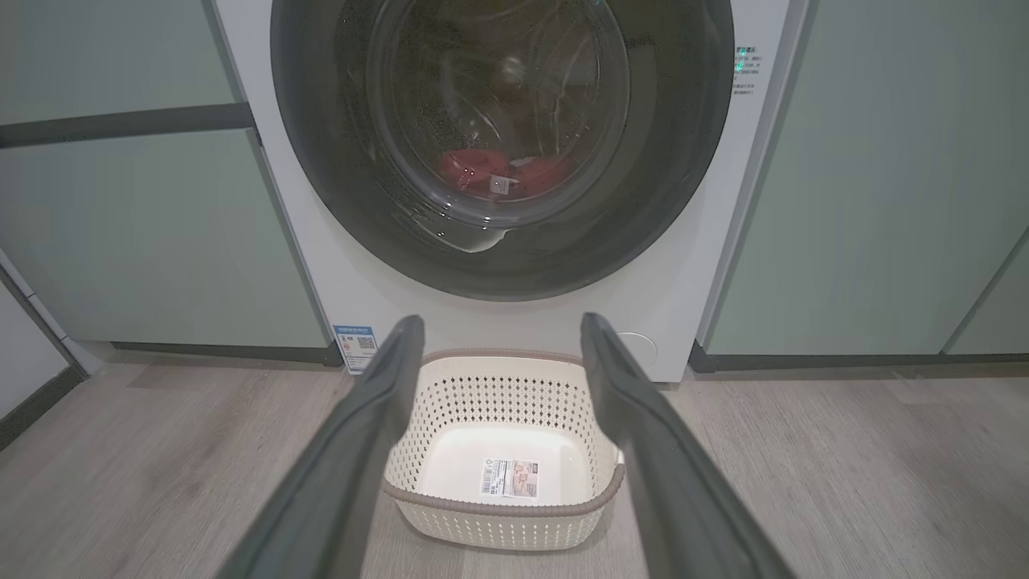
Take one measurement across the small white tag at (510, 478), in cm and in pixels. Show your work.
Physical size ~ 8.5 cm
Opposite edges: (482, 476), (538, 480)
Apparent size = sqrt((538 - 482)**2 + (480 - 476)**2) = 56 px
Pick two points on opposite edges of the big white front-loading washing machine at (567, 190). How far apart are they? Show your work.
Physical size ~ 61.8 cm
Opposite edges: (278, 190), (739, 190)
Apparent size = 739 - 278 = 461 px
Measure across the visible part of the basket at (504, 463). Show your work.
Physical size ~ 26.3 cm
Opposite edges: (497, 547), (514, 352)
Apparent size = sqrt((514 - 497)**2 + (547 - 352)**2) = 196 px
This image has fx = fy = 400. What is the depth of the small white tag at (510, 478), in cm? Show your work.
Depth = focal length * physical size / apparent size = 400 * 8.5 / 56 = 60.7 cm
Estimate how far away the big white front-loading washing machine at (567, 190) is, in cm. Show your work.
Depth = focal length * physical size / apparent size = 400 * 61.8 / 461 = 53.6 cm
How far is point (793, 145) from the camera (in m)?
0.48
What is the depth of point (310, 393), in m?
0.77
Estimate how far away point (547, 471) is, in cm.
61.3
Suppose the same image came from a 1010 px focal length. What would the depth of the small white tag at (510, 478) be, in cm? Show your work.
Depth = focal length * physical size / apparent size = 1010 * 8.5 / 56 = 153.3 cm
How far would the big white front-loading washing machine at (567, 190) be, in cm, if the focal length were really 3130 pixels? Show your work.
Depth = focal length * physical size / apparent size = 3130 * 61.8 / 461 = 419.6 cm
